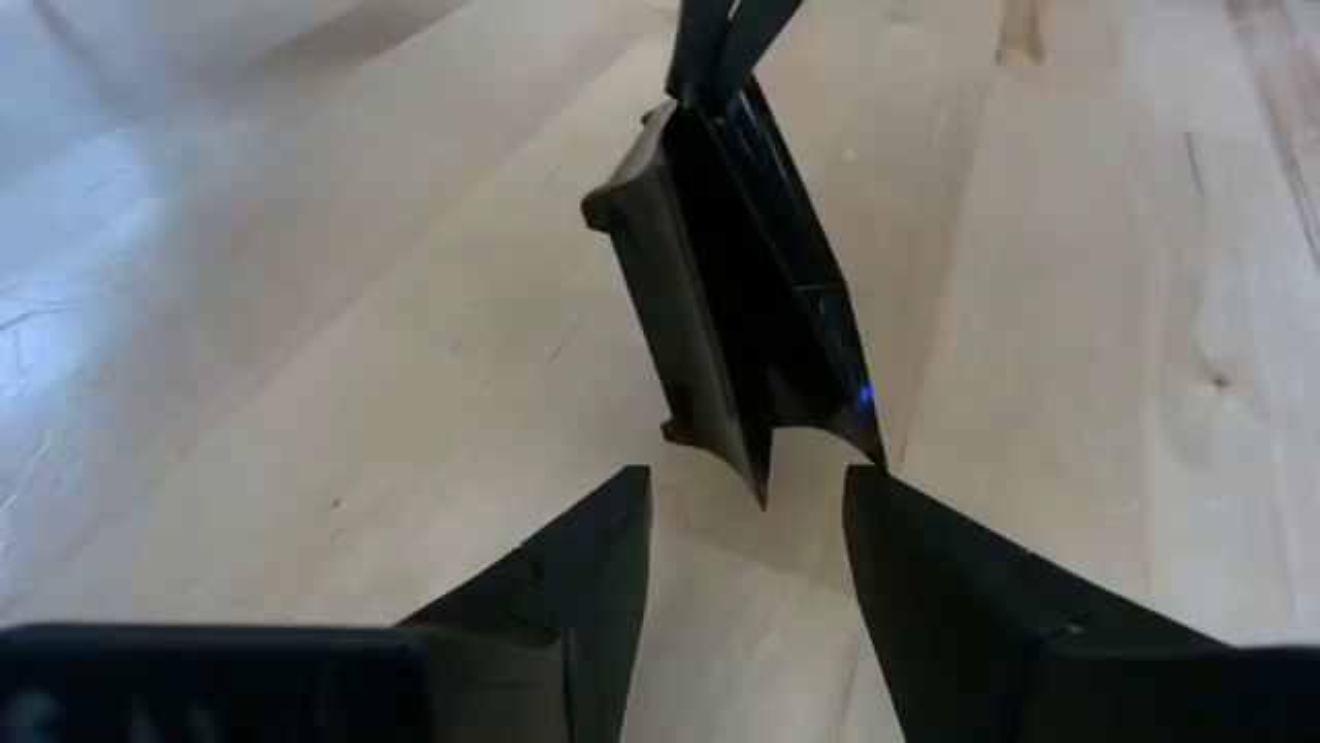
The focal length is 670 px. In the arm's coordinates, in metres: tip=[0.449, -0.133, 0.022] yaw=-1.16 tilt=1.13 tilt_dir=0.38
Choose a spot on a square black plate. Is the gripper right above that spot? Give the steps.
Square black plate: pixel (741, 310)
Where the gripper would land: (711, 565)
Gap right in the image ≈ 0.000 m
Gap up in the image ≈ 0.017 m
Image right, in the arm's axes = (cos(yaw), sin(yaw)) = (cos(-1.16), sin(-1.16)) = (0.399, -0.917)
Image up, in the arm's axes = (-sin(yaw), cos(yaw)) = (0.917, 0.399)
Move = gap right × image right + gap up × image up = 0.000 × (0.399, -0.917) + 0.017 × (0.917, 0.399) = (0.016, 0.007) m
Target = tip + move = (0.449, -0.133) + (0.016, 0.007) = (0.465, -0.126) m
Length of the move = √(0.016² + 0.007²) = 0.017 m
Lined up (within 0.02 m)? 0.017 < 0.02, so yes
